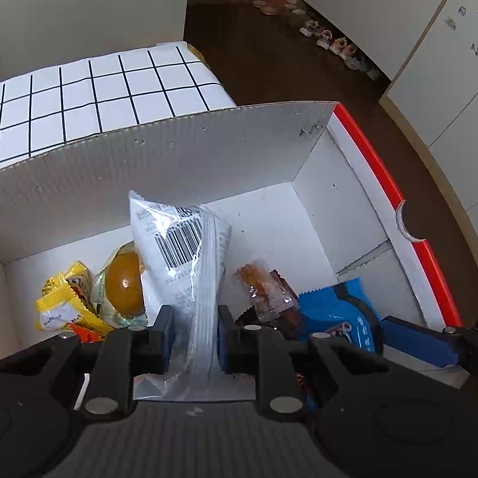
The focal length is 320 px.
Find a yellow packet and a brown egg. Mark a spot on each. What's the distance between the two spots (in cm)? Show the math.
Yellow packet: pixel (61, 307), depth: about 18.3 cm
Brown egg: pixel (124, 283), depth: about 20.0 cm
Offset across the image: about 4.1 cm
Depth offset = 20.0 - 18.3 = 1.7 cm
Straight-line distance = sqrt(offset across the image^2 + depth offset^2) = sqrt(4.1^2 + 1.7^2) = 4.4 cm
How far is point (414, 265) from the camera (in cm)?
15.9
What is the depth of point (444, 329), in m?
0.13
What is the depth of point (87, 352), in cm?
8.9
